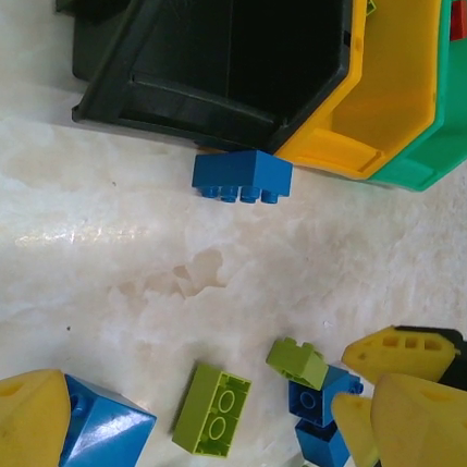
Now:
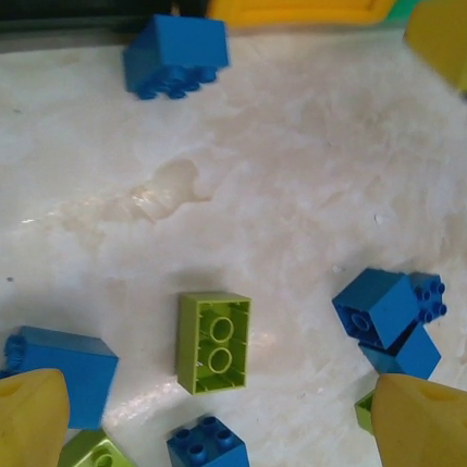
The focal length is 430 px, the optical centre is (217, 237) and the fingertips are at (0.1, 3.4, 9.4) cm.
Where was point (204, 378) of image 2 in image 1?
[202, 441]
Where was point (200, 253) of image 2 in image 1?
[209, 330]
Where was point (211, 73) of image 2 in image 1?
[274, 198]
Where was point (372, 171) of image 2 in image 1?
[329, 285]
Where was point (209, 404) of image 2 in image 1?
out of view
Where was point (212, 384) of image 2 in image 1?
[206, 449]
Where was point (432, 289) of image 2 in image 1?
[355, 387]
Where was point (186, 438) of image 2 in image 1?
out of view
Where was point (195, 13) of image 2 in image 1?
[270, 151]
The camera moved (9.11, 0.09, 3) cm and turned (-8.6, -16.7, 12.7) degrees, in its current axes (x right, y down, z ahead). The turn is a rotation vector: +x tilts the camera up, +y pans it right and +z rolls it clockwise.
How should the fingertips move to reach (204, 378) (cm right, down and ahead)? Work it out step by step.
Match in image 1: (202, 441)
Lens distortion: small
Corrected for the turn = (202, 441) rotated by (8.6, 16.7, -12.7) degrees = (365, 359)
Disparity in x = 365 - 204 = 161 px
Pixels from centre = 365 - 217 = 148 px
Depth = (focal length * move right - pixels from centre * move ahead) / disparity = (430 * 9.11 - 148 * 3) / 161 = (3917.3 - 444) / 161 = 3473.3 / 161 = 21.6 cm
Right of the camera = (x - centre x) * depth / focal length = (204 - 217) * 21.6 / 430 = -0.7 cm
Down from the camera = (y - centre y) * depth / focal length = (378 - 237) * 21.6 / 430 = 7.1 cm
Offset = (right, down, depth) - fingertips = (-0.7, 7.1, 21.6) - (0.1, 3.4, 9.4) = (-0.8, 3.7, 12.2) cm
Would the fingertips close on that exact spot? no
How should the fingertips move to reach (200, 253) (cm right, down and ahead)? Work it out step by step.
Match in image 1: (209, 330)
Lens distortion: small
Corrected for the turn = (209, 330) rotated by (8.6, 16.7, -12.7) degrees = (350, 252)
Disparity in x = 350 - 200 = 150 px
Pixels from centre = 350 - 217 = 133 px
Depth = (focal length * move right - pixels from centre * move ahead) / disparity = (430 * 9.11 - 133 * 3) / 150 = (3917.3 - 399) / 150 = 3518.3 / 150 = 23.5 cm
Right of the camera = (x - centre x) * depth / focal length = (200 - 217) * 23.5 / 430 = -0.9 cm
Down from the camera = (y - centre y) * depth / focal length = (253 - 237) * 23.5 / 430 = 0.9 cm
Offset = (right, down, depth) - fingertips = (-0.9, 0.9, 23.5) - (0.1, 3.4, 9.4) = (-1.0, -2.5, 14.1) cm
Would the fingertips close on that exact spot? no
